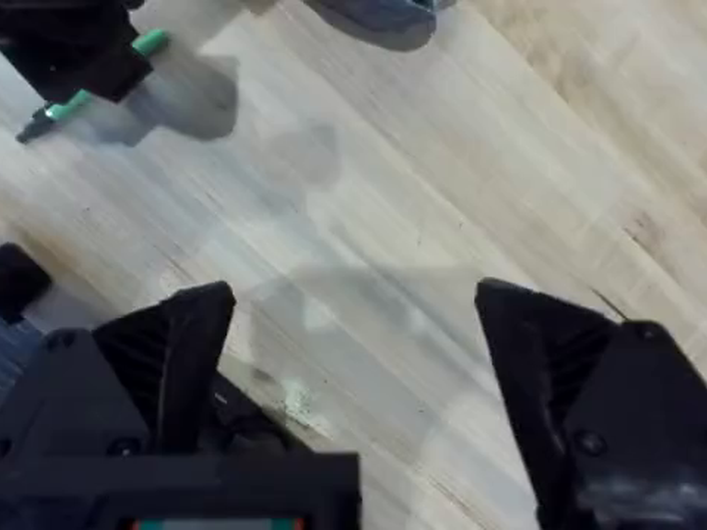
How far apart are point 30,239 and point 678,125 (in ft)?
1.87

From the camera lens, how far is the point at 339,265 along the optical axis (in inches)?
18.30

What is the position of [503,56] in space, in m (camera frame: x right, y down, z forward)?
(0.130, -0.182, 0.467)

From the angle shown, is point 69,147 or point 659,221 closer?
point 69,147

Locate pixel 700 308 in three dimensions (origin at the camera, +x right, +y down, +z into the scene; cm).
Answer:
(32.2, 4.0, 50.2)

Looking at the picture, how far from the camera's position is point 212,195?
45.0 cm

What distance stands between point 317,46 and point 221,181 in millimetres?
139

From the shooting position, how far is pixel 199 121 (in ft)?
1.46

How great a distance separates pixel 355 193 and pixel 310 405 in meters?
0.19

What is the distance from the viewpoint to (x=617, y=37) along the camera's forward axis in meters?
0.48

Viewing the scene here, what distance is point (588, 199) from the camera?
48.4 centimetres

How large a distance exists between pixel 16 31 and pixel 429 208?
12.45 inches

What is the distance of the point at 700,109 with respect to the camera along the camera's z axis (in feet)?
1.60

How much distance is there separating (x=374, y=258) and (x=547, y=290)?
15.9 cm

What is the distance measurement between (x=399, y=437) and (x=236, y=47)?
14.31 inches

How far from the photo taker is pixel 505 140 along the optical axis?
0.47 meters

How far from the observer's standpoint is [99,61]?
0.32 m

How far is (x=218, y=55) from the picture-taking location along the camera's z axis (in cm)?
44.3

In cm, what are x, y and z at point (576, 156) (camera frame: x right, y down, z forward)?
(19.9, -9.7, 48.0)
